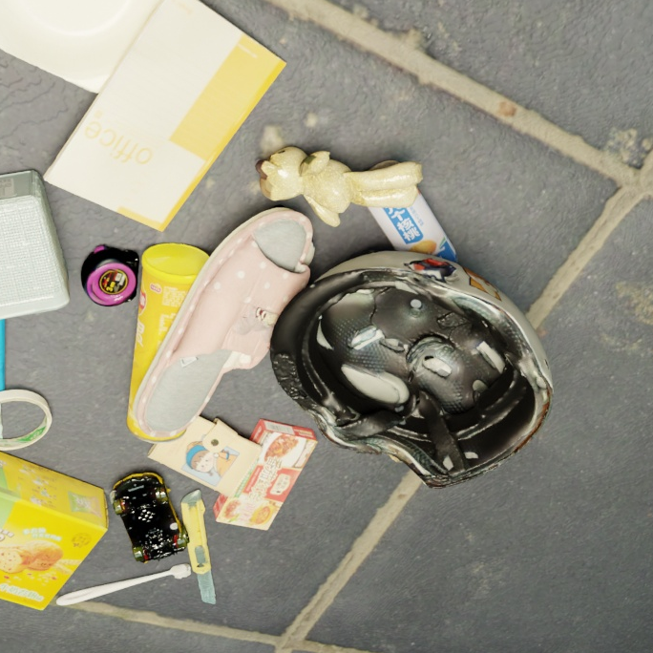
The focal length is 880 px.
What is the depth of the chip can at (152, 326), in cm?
92.5
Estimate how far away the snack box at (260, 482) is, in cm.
108.7
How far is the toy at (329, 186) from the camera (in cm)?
83.8
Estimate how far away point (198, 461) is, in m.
1.024
